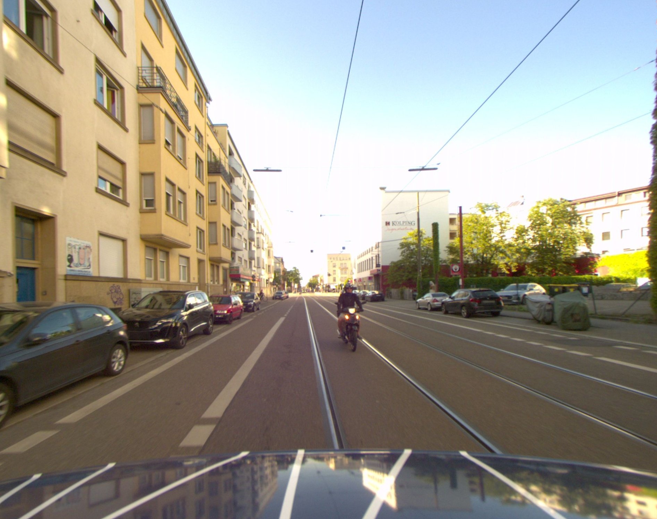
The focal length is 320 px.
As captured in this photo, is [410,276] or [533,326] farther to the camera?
[410,276]

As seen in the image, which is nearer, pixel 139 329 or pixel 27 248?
pixel 139 329

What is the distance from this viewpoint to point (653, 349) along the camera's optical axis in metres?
8.75

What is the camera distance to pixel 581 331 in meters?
11.3

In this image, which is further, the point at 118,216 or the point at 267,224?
the point at 267,224

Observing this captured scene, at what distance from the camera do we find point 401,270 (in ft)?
150

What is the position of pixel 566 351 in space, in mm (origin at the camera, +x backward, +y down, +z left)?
(-8561, 2439, -6110)

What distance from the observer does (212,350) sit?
874 centimetres

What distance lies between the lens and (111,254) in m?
11.9

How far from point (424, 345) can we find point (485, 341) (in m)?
2.12

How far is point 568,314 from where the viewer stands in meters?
11.5

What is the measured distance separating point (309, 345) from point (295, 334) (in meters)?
2.43

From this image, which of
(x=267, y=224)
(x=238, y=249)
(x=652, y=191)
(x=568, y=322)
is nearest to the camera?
(x=568, y=322)

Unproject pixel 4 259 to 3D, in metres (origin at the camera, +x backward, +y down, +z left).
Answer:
(-7.22, -0.01, 8.09)

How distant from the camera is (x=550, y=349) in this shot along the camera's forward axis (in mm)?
8850

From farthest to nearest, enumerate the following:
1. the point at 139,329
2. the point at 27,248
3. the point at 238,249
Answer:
the point at 238,249
the point at 27,248
the point at 139,329

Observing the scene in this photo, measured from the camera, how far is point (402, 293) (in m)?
41.5

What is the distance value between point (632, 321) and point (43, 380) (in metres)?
17.8

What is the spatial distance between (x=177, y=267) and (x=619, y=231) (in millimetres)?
64661

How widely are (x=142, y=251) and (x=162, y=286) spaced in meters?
2.47

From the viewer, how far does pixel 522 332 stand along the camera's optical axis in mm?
12356

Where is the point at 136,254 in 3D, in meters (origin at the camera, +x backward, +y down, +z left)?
(-13.47, -0.24, 8.61)

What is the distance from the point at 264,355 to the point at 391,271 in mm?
39588
